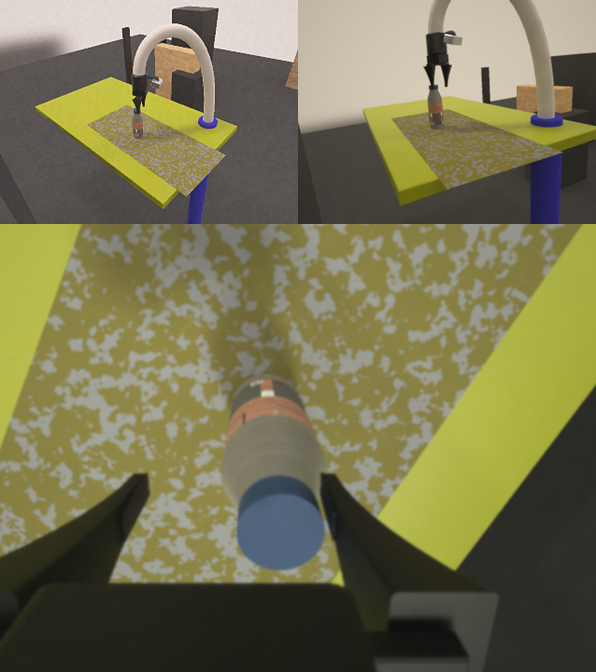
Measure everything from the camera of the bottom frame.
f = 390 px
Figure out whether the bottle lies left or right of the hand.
The answer is right.
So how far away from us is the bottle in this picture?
5.6in or so.
